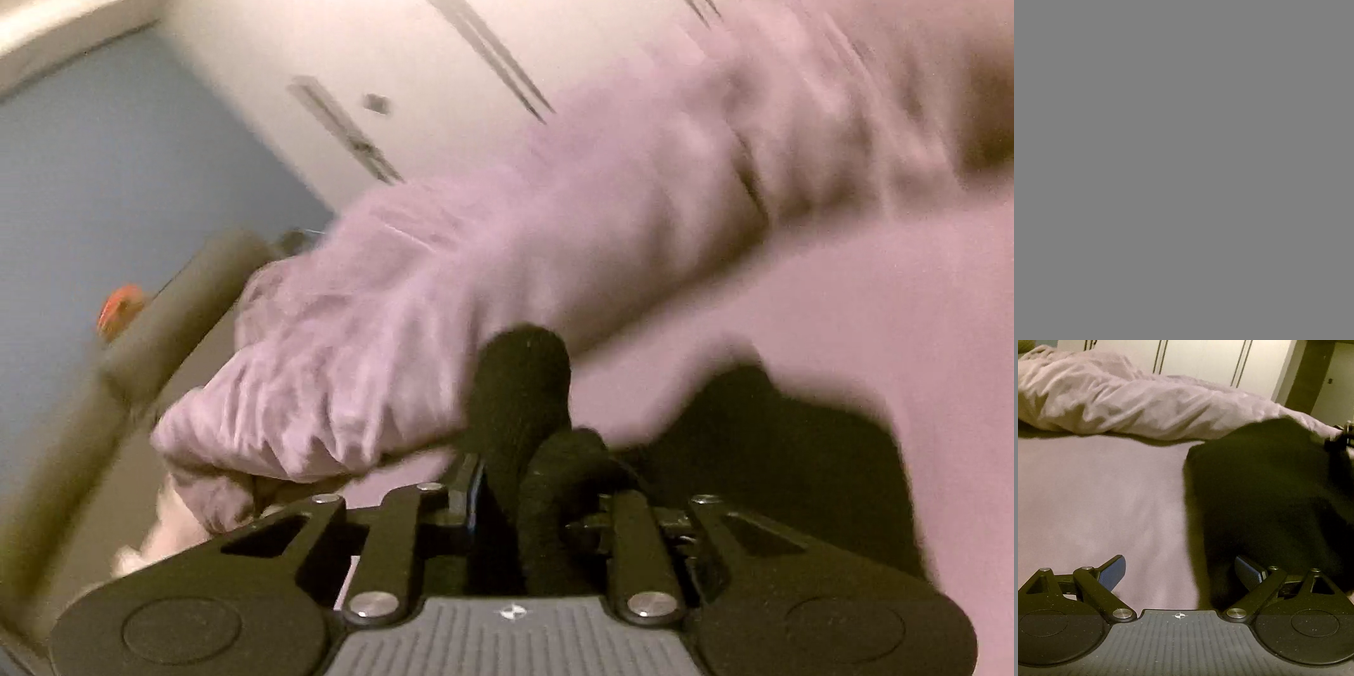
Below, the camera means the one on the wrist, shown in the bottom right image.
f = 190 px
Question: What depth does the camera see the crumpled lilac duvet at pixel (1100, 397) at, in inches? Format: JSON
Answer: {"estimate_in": 14.8}

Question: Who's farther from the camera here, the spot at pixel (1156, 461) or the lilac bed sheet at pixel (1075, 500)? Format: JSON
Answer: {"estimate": "spot at pixel (1156, 461)"}

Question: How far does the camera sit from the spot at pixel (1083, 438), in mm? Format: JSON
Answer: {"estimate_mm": 387}

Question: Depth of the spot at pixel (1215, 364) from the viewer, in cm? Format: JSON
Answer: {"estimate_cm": 157.7}

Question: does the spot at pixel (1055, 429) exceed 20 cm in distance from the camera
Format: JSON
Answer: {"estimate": true}

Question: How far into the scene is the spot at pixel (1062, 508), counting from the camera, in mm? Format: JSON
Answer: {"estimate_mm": 231}

